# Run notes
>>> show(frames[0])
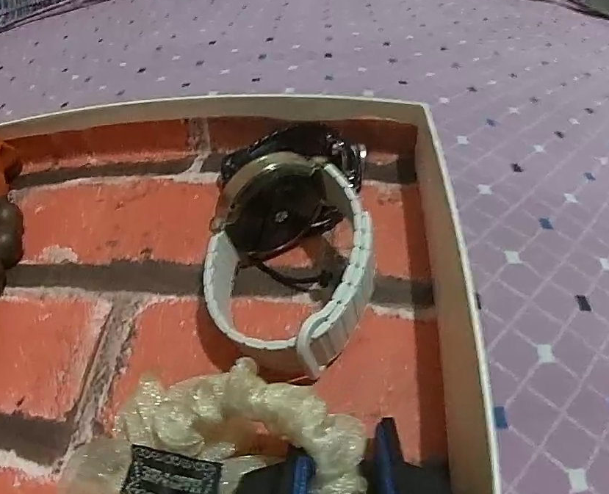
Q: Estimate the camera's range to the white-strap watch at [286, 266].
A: 0.185 metres
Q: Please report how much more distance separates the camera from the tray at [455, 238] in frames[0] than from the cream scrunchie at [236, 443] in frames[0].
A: 0.038 metres
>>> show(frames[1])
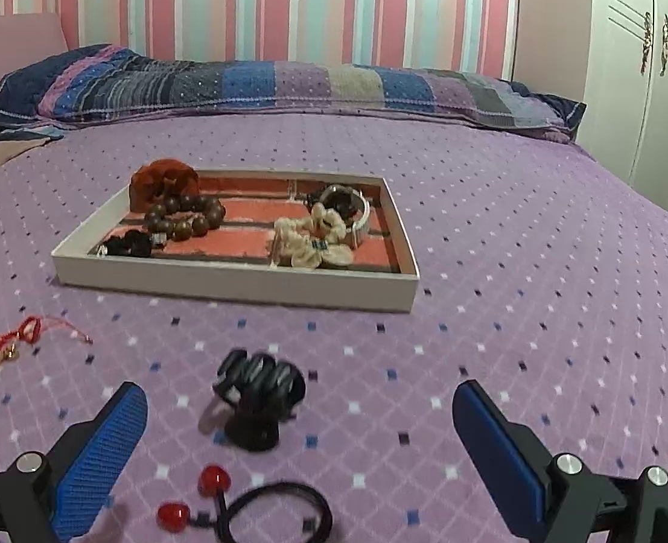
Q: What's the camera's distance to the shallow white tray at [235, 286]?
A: 0.294 metres
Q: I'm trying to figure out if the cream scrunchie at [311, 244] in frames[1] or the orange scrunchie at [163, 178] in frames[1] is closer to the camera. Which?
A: The cream scrunchie
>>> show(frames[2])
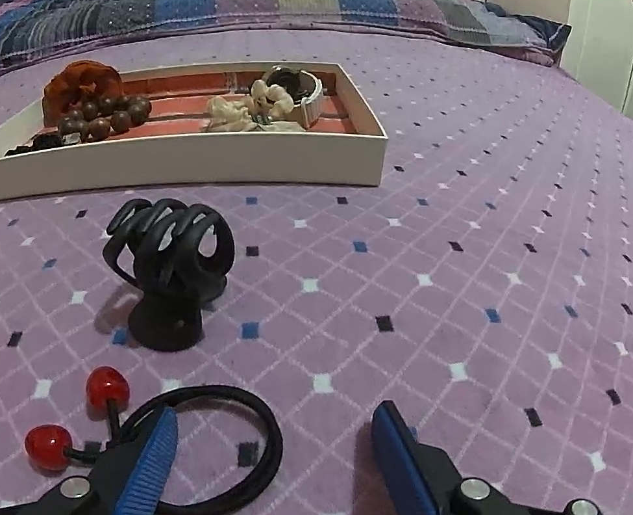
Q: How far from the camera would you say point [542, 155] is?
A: 0.371 metres
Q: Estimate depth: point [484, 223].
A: 0.239 metres
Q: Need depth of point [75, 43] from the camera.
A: 0.846 metres
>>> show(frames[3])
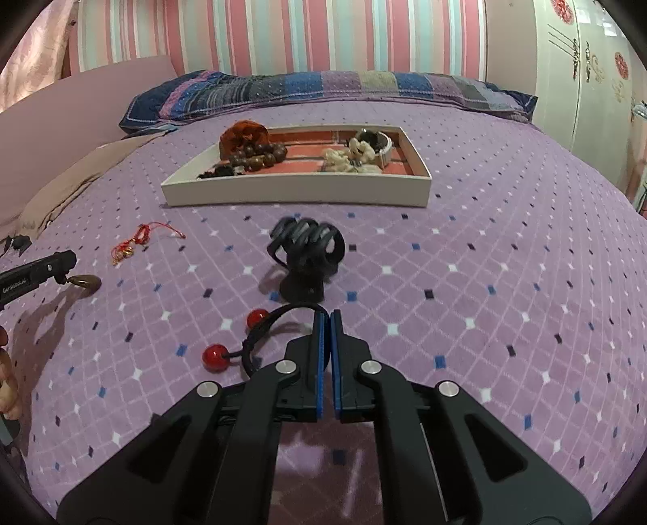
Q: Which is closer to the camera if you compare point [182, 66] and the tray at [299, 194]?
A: The tray at [299, 194]
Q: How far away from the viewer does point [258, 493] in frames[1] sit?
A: 0.163 metres
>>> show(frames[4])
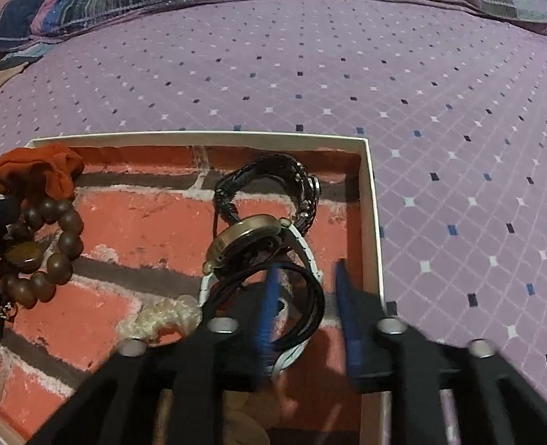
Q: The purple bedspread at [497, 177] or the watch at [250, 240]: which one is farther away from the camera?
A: The purple bedspread
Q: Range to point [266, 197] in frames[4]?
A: 0.207 metres
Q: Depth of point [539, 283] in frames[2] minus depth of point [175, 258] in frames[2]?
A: 0.065 metres
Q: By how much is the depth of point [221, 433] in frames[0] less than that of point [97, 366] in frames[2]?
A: 0.024 metres
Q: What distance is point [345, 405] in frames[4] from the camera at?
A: 0.125 metres
